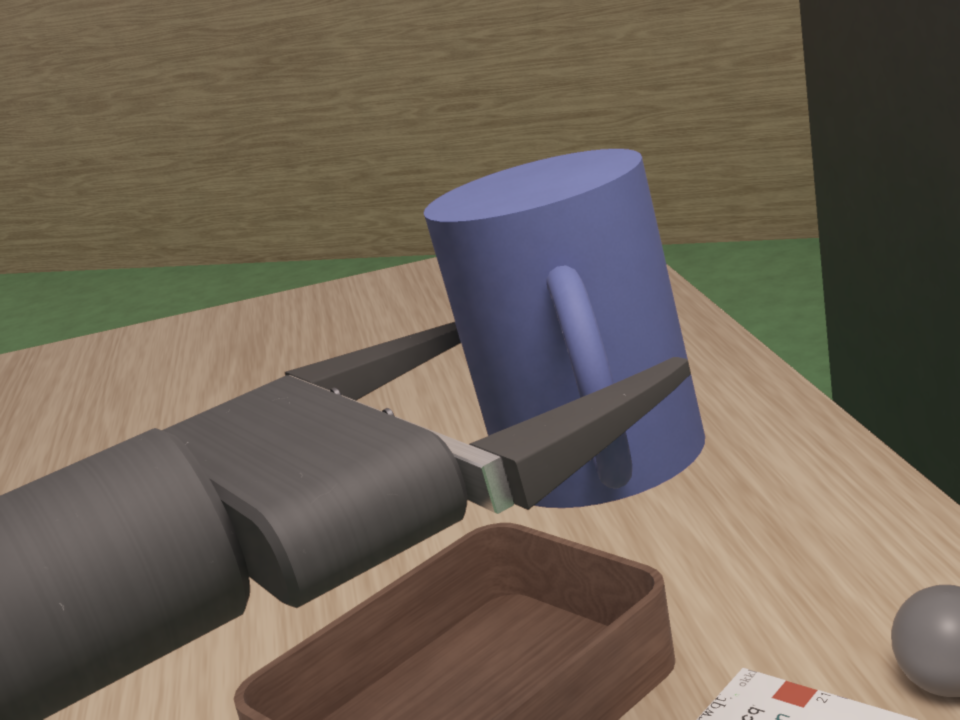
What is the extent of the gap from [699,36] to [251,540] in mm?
3126

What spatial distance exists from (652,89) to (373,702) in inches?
111.04

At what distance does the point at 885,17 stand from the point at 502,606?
86.9cm

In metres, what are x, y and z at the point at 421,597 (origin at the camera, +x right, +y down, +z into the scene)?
(-0.036, 0.144, 0.769)

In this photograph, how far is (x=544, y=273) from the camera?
37.0 cm

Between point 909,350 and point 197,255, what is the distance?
3.09 metres

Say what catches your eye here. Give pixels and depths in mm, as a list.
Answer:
- mug (514, 322): 378 mm

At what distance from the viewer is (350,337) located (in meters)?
1.35

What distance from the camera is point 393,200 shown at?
3808mm

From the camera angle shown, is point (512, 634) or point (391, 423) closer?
point (391, 423)

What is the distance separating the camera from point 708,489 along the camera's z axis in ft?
2.97

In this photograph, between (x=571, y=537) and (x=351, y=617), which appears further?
(x=571, y=537)

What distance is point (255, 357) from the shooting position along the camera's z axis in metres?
1.35

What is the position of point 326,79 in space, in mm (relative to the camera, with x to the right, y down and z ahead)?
(-453, -828, 3733)

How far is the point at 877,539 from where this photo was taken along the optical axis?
805 mm

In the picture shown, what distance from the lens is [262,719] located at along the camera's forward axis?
652 mm

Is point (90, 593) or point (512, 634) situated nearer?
point (90, 593)

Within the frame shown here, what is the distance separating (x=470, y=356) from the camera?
15.76 inches
